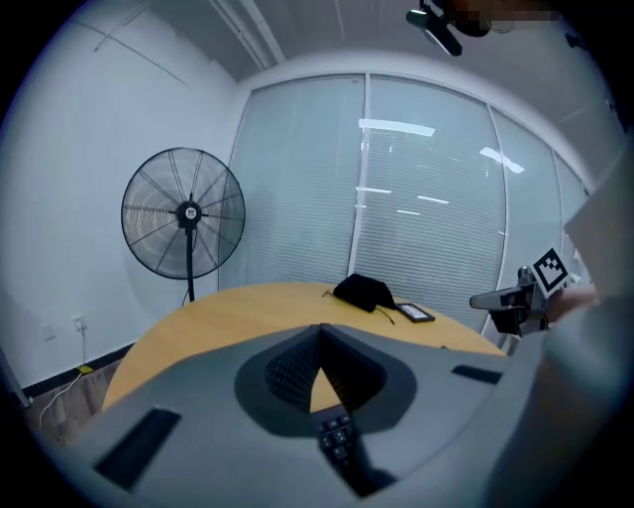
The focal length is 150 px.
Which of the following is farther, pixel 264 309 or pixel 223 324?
pixel 264 309

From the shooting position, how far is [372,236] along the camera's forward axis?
847 millimetres

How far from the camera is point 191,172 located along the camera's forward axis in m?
0.64

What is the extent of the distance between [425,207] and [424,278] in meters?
0.42

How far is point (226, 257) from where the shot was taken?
0.91m

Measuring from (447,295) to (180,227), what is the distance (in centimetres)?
165.2

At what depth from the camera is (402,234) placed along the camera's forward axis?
803 millimetres

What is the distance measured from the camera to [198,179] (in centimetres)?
68.5

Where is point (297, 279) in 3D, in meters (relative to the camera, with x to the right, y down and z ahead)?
(-0.134, 0.163, 0.972)

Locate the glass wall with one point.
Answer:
(425,197)

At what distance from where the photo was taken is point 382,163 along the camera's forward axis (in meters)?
0.79

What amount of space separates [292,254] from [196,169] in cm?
79.7

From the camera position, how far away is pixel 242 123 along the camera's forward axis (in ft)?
3.24

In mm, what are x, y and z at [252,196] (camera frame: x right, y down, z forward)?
(-485, -425, 1009)

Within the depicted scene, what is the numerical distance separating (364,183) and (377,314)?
2.390 ft

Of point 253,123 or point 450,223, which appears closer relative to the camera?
point 450,223

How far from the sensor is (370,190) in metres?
0.83

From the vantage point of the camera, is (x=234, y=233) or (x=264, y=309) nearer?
(x=264, y=309)
